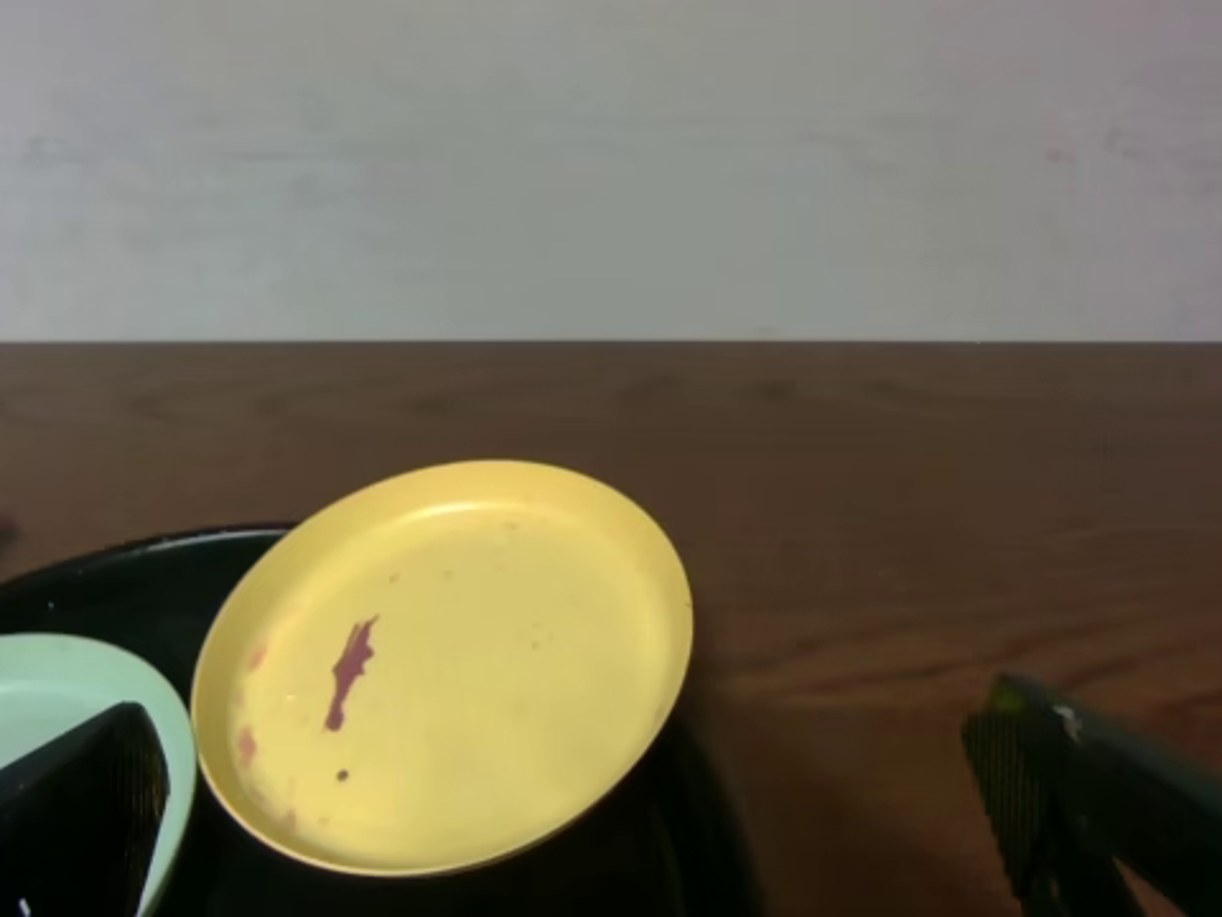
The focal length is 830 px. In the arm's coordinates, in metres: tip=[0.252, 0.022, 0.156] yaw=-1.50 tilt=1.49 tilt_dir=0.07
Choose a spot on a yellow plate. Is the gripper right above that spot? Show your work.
Yellow plate: at (439, 666)
Spot straight below the gripper: below the image
Offset right in the image ≈ -0.047 m
Offset up in the image ≈ 0.172 m
Image right, in the arm's axes = (cos(yaw), sin(yaw)) = (cos(-1.50), sin(-1.50)) = (0.071, -0.997)
Image up, in the arm's axes = (-sin(yaw), cos(yaw)) = (0.997, 0.071)
Move = offset right × image right + offset up × image up = -0.047 × (0.071, -0.997) + 0.172 × (0.997, 0.071) = (0.168, 0.059) m
Goal = tip + move = (0.252, 0.022) + (0.168, 0.059) = (0.420, 0.081) m
Length of the move = √(0.168² + 0.059²) = 0.178 m
Lined up (within 0.02 m)? 0.178 ≥ 0.02, so no
